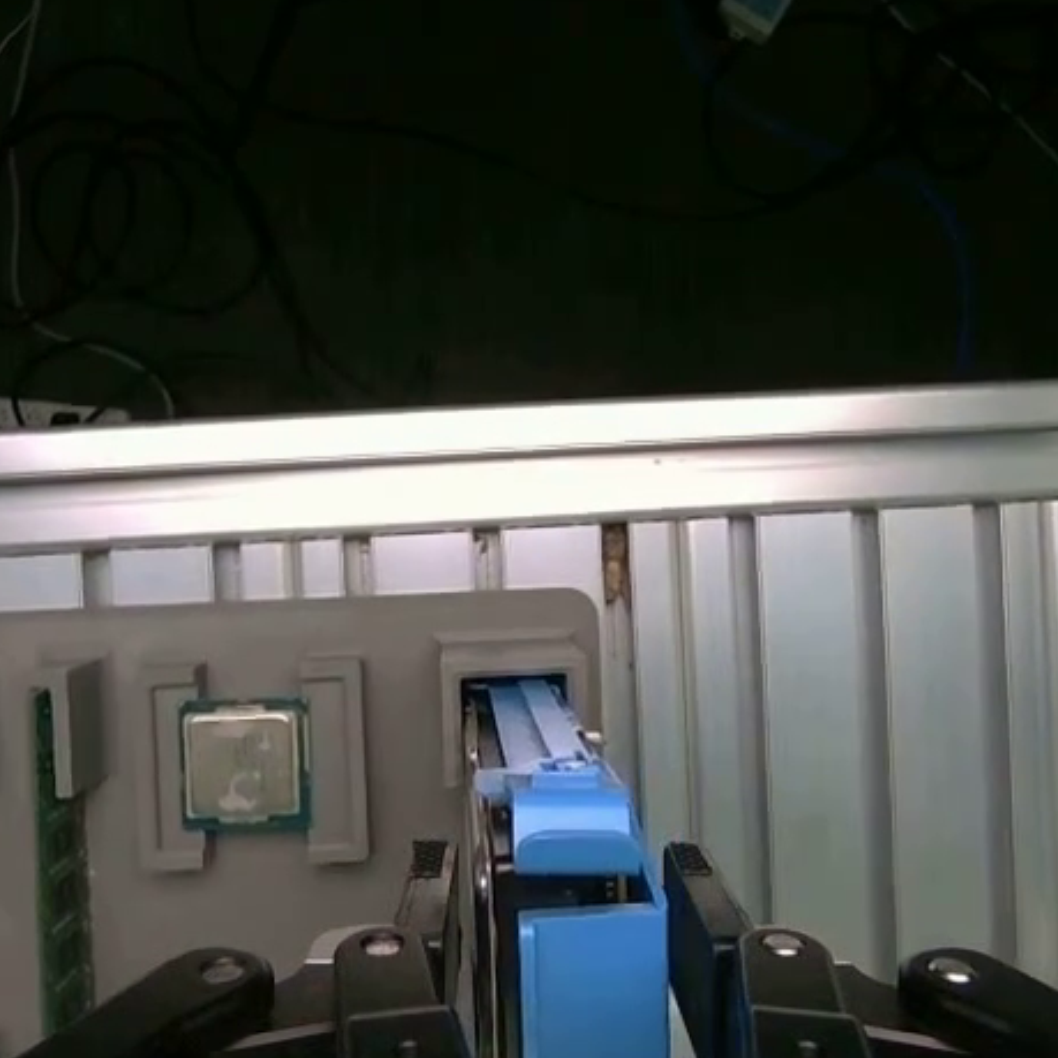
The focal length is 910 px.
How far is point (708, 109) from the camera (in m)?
1.130
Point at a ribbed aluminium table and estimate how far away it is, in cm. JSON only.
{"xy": [930, 701], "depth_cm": 29.1}
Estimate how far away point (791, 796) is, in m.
0.290
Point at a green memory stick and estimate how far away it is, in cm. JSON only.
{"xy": [58, 865], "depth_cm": 25.2}
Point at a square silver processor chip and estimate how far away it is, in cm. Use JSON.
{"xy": [243, 764], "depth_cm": 26.0}
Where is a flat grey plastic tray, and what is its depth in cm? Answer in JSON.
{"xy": [388, 632], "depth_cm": 27.5}
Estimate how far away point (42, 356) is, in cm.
110.7
